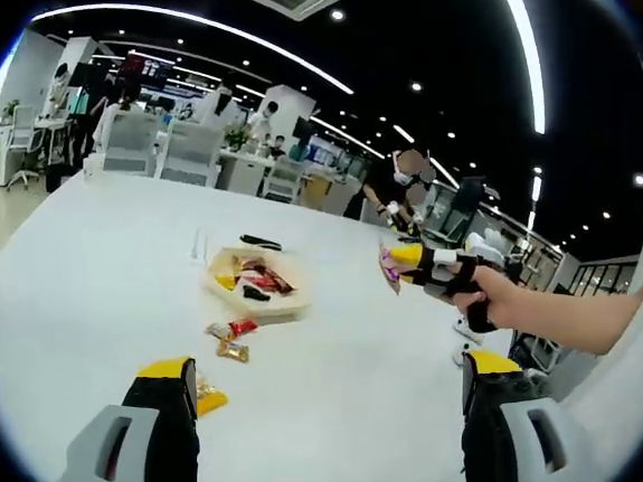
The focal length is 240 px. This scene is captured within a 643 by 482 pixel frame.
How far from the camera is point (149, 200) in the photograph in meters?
0.587

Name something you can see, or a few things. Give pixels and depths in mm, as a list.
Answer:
- container (256, 282): 439 mm

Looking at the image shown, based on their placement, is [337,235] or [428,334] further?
[337,235]

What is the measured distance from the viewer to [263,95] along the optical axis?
17.423ft

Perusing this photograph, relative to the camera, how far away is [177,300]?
32.4 cm

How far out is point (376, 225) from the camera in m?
1.709

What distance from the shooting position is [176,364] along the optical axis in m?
0.083

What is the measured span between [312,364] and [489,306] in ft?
0.891

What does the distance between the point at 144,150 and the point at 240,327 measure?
73.68 inches

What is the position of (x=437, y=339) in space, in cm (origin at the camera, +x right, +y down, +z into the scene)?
(30.2, 25.4, 52.4)

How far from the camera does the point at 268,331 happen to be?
35.8cm

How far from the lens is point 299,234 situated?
0.851 metres

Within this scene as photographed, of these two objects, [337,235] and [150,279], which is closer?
[150,279]

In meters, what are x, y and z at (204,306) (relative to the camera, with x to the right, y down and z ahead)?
(-0.192, 0.106, 0.343)

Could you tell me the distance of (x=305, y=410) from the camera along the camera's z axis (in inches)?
9.54

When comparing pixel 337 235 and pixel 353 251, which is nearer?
pixel 353 251

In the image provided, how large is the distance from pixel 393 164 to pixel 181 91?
658.5 cm

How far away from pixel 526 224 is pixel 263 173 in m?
6.298
